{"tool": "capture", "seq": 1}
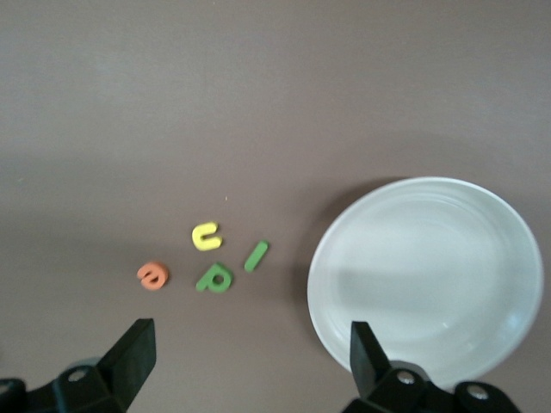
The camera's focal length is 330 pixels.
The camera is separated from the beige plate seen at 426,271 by 304 mm.
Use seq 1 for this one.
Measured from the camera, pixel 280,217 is 303 mm away.
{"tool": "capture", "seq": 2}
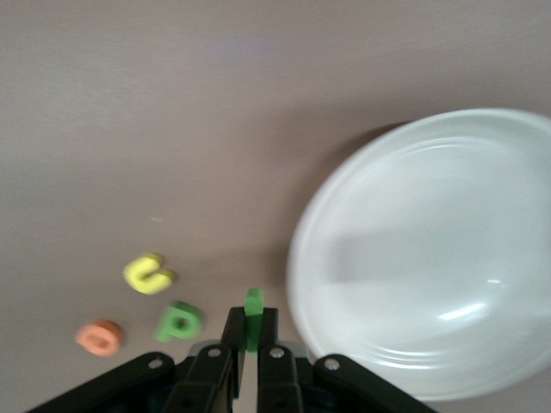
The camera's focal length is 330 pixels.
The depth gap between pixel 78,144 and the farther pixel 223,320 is 40 mm.
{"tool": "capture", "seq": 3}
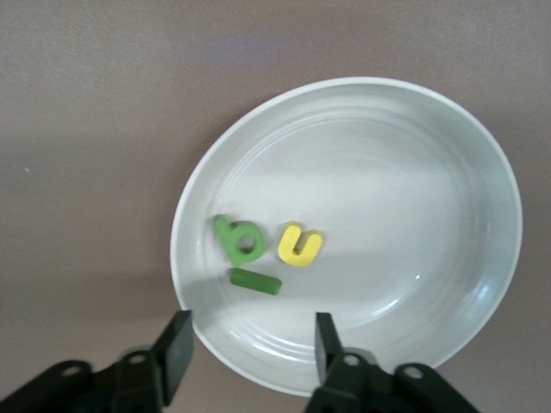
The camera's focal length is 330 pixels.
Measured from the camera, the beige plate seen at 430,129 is 178 mm away.
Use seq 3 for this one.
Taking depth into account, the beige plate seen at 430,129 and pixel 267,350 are 170 mm apart.
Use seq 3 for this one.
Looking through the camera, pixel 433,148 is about 185 mm away.
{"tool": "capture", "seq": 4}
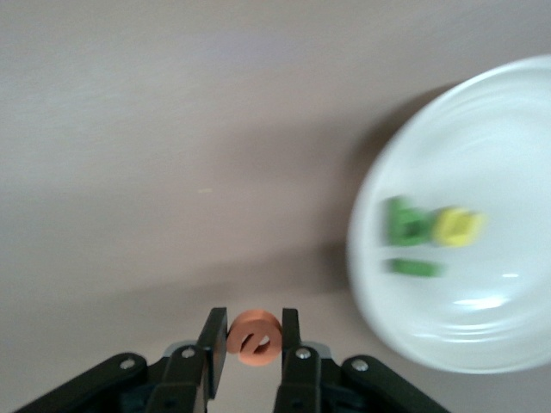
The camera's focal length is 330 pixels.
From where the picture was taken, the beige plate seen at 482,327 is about 236 mm away.
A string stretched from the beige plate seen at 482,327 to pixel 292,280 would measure 142 mm.
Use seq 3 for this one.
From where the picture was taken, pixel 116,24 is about 167 mm away.
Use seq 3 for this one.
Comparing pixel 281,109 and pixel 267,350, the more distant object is pixel 267,350.
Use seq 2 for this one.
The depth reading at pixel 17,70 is 188 mm.
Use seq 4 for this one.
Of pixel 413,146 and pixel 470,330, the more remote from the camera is pixel 470,330.
